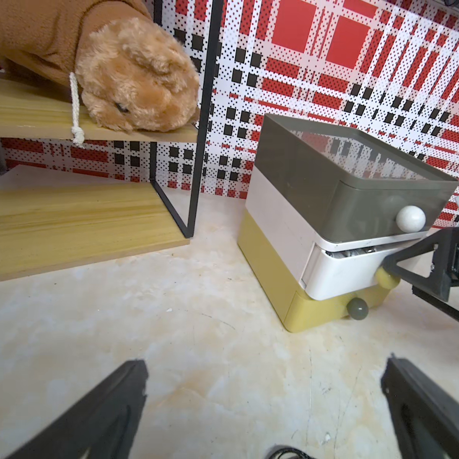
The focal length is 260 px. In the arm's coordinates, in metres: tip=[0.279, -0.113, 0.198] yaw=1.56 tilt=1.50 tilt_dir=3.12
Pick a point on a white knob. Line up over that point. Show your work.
White knob: at (412, 217)
Going straight down, the gripper lands: below the image
Offset right in the image ≈ 0.167 m
Offset up in the image ≈ 0.192 m
Image right, in the arm's axes = (cos(yaw), sin(yaw)) = (cos(1.56), sin(1.56)) = (0.011, 1.000)
Image up, in the arm's axes = (-sin(yaw), cos(yaw)) = (-1.000, 0.011)
Move = offset right · image right + offset up · image up = 0.167 · (0.011, 1.000) + 0.192 · (-1.000, 0.011) = (-0.190, 0.169) m
New position = tip + move = (0.279, -0.113) + (-0.190, 0.169) = (0.089, 0.056) m
Length of the move = √((-0.190)² + 0.169²) = 0.254 m
Already lined up (within 0.02 m)? 0.254 ≥ 0.02, so no
